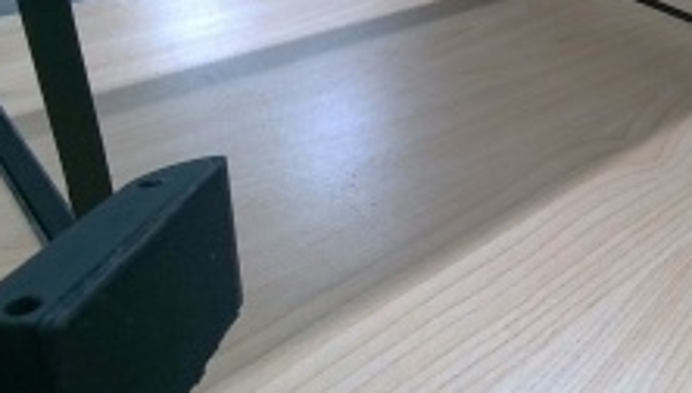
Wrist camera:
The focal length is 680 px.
* **the spot at x=366, y=57 z-depth:** 53.8 centimeters.
* **the spot at x=640, y=26 camera depth:** 59.0 centimeters.
* **sensor-to-spot at x=363, y=347 distance:** 30.7 centimeters.
* **distance the spot at x=366, y=57 to the spot at x=640, y=26:** 26.8 centimeters.
* **Euclidean the spot at x=596, y=263–the spot at x=540, y=382:** 8.5 centimeters.
* **distance between the spot at x=609, y=375 and the spot at x=363, y=347:** 10.8 centimeters.
